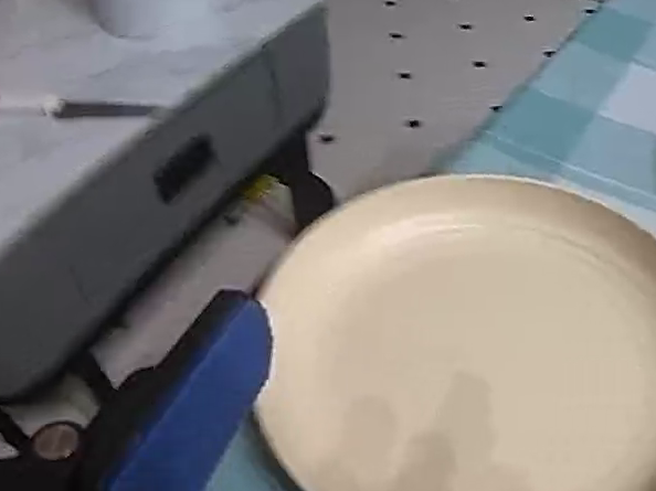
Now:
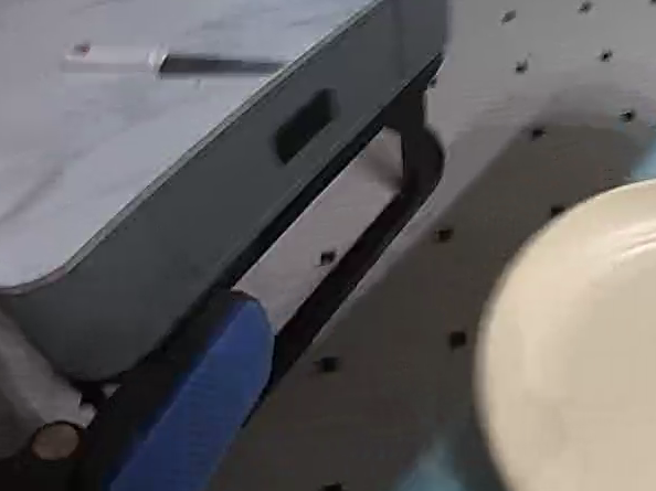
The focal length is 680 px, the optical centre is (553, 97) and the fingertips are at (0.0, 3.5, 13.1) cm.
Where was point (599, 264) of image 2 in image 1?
[366, 258]
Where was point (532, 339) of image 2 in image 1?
[300, 328]
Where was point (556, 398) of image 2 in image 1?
[320, 381]
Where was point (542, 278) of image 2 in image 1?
[311, 272]
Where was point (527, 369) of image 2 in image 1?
[302, 351]
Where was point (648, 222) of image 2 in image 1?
[416, 218]
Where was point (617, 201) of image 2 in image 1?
[398, 199]
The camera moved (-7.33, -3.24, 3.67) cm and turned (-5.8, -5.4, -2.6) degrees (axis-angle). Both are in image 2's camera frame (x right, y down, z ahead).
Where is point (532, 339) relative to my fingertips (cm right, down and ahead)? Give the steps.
Same point in image 1: (300, 328)
Lens distortion: too large to triangulate
Depth: about 24.8 cm
Right of the camera: about -0.8 cm
Down from the camera: about 9.2 cm
Offset = (right, down, depth) - fingertips = (-0.8, 9.2, 24.8) - (0.0, 3.5, 13.1) = (-0.8, 5.7, 11.7) cm
If I closed now, would that point be between the fingertips? no
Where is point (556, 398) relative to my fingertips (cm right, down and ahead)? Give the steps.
Same point in image 1: (320, 381)
Lens distortion: too large to triangulate
Depth: about 23.7 cm
Right of the camera: about 0.1 cm
Down from the camera: about 11.3 cm
Offset = (right, down, depth) - fingertips = (0.1, 11.3, 23.7) - (0.0, 3.5, 13.1) = (0.1, 7.8, 10.6) cm
If I closed now, would that point be between the fingertips? no
